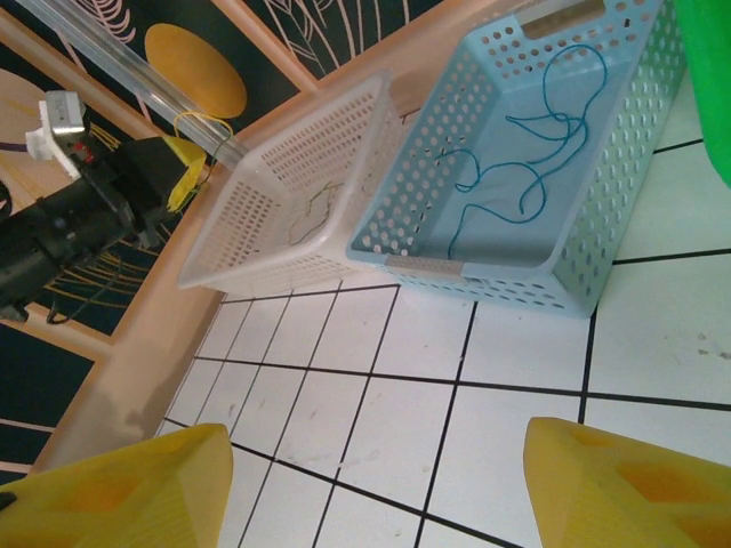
pixel (305, 37) distance from lens:
605mm
pixel (515, 421) depth from viewpoint:
313mm
depth of pixel (627, 198):
320mm
distance pixel (489, 34) to pixel (270, 182):
415mm
